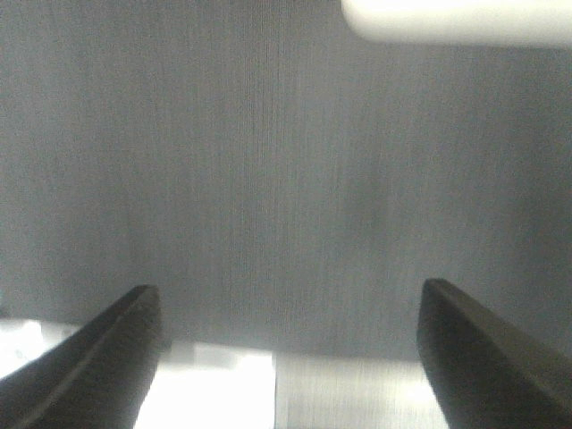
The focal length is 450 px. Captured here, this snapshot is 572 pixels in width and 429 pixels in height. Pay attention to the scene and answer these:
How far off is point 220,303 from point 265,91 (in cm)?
16.8

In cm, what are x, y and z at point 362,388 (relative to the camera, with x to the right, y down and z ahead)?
(5.9, 14.7, 35.0)

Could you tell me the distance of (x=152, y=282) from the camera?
1.163 ft

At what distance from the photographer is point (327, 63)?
332 mm

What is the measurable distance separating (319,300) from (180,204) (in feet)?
0.429

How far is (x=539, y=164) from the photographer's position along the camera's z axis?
32.3 cm

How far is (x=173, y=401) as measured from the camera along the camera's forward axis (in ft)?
1.190

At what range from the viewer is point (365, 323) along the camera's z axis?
1.126 ft

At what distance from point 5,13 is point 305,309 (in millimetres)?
326

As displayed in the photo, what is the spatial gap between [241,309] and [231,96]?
165mm

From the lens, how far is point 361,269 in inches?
13.40

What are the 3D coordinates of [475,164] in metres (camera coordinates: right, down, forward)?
(0.137, -0.026, 0.327)

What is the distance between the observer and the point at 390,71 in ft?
1.079

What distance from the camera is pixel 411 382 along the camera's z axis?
1.137ft

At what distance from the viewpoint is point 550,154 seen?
0.322 metres

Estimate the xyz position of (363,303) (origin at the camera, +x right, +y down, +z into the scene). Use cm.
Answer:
(5.9, 8.0, 34.2)

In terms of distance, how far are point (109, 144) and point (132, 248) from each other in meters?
0.083

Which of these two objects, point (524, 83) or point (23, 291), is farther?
point (23, 291)

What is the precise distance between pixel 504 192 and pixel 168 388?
0.982 feet
